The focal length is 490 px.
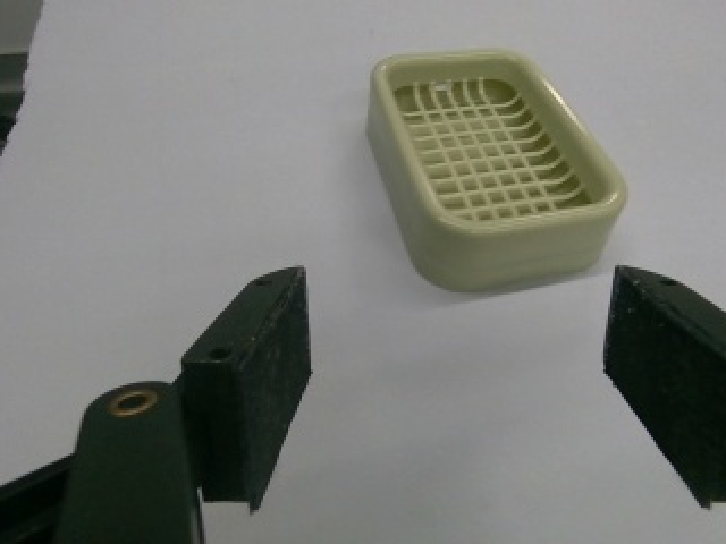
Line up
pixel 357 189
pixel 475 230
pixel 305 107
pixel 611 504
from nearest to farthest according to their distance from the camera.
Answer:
pixel 611 504, pixel 475 230, pixel 357 189, pixel 305 107

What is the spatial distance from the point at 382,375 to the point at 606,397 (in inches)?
3.12

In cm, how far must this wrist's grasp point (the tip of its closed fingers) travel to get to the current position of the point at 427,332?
7.1

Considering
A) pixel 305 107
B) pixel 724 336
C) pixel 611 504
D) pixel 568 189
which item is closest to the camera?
pixel 724 336

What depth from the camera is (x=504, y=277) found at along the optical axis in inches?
7.57

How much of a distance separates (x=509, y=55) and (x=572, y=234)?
4.44 inches

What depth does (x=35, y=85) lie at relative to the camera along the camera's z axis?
272 millimetres

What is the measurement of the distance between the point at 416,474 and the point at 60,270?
0.15m

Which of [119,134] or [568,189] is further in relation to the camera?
[119,134]

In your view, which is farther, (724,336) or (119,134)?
(119,134)

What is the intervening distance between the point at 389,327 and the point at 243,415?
0.12 m

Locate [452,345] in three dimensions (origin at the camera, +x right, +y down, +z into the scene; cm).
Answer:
(3.3, 2.7, 17.8)

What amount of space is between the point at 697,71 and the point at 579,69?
3.20 inches

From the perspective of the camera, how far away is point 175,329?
0.597ft

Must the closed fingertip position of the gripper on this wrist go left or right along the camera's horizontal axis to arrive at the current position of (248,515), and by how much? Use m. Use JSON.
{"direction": "left", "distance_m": 0.052}

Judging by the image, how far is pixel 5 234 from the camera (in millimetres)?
209

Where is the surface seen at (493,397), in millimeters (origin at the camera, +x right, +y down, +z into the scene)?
(45, 43, 166)

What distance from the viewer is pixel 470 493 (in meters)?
0.15

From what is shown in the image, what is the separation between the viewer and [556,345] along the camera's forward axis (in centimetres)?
17.8

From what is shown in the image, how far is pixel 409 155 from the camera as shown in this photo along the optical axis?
0.19m

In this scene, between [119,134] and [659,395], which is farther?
[119,134]

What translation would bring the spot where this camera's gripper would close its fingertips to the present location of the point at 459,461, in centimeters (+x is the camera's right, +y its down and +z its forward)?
(1.1, 5.2, 4.1)

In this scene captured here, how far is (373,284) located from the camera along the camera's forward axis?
195 millimetres

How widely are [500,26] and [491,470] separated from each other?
0.29 meters

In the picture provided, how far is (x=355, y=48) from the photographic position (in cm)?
30.4

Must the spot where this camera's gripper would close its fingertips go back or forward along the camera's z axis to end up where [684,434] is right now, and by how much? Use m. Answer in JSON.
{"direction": "back", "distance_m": 0.037}

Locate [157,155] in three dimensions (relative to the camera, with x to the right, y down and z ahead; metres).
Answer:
(-0.096, -0.055, 0.241)
